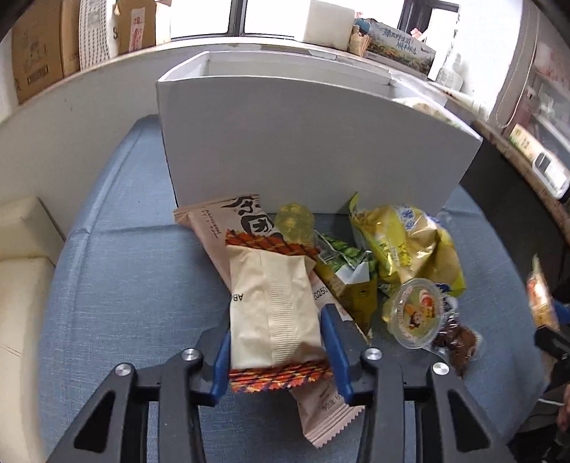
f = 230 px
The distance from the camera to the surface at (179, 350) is 5 inches.
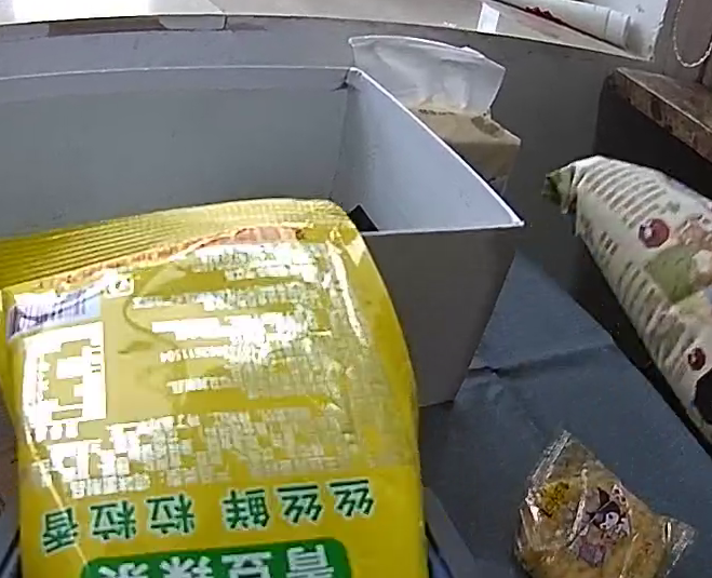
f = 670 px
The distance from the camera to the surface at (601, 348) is 18 inches.
